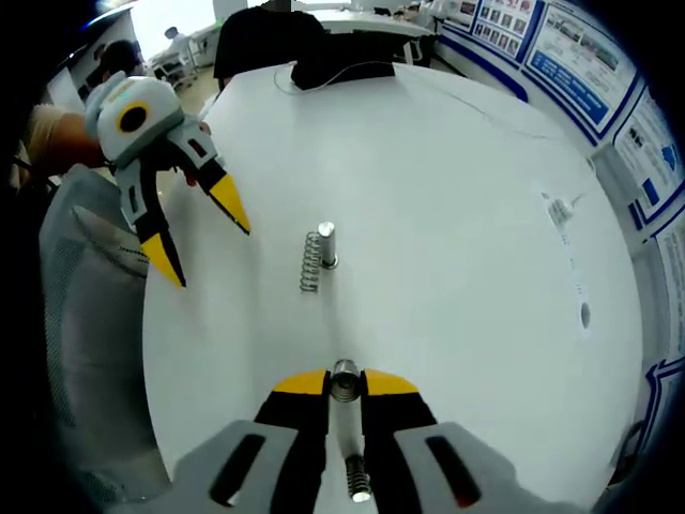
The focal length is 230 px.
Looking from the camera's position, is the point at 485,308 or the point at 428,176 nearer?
the point at 485,308

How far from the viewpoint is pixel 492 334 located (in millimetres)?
184

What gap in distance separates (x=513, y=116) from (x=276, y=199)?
62.4 cm

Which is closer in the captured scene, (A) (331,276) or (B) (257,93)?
(A) (331,276)

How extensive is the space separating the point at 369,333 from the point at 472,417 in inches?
5.38

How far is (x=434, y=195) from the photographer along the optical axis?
0.239m

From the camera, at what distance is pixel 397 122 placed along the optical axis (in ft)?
0.957

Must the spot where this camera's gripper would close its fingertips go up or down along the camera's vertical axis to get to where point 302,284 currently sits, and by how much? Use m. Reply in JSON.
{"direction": "up", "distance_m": 0.045}

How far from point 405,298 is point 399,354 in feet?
0.166

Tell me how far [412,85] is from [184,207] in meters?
0.489

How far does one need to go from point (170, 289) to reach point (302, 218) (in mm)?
163

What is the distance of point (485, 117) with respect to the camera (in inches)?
13.27

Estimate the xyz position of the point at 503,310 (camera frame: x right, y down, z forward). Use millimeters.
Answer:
(165, 48, 193)

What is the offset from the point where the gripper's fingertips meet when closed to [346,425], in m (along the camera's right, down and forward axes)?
(-0.004, 0.072, 0.028)

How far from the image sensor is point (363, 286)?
198 millimetres

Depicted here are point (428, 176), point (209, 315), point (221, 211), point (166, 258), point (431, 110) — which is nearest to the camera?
point (166, 258)

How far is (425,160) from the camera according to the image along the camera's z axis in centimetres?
26.1

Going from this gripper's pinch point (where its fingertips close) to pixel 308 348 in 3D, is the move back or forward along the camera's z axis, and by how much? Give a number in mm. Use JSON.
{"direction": "forward", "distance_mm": 51}

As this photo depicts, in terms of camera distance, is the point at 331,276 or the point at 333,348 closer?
the point at 333,348

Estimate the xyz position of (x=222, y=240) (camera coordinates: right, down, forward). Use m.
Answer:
(-0.129, -0.025, 0.208)

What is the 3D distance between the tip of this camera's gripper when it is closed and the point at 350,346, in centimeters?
5.3

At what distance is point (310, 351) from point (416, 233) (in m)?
0.150

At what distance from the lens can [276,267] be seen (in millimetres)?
201

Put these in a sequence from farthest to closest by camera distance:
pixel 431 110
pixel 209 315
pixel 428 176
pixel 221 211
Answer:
1. pixel 431 110
2. pixel 428 176
3. pixel 221 211
4. pixel 209 315

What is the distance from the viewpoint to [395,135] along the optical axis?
27.8 cm

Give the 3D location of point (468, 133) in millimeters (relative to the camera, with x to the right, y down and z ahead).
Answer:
(210, -227, 300)

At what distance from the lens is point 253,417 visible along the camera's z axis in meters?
0.150
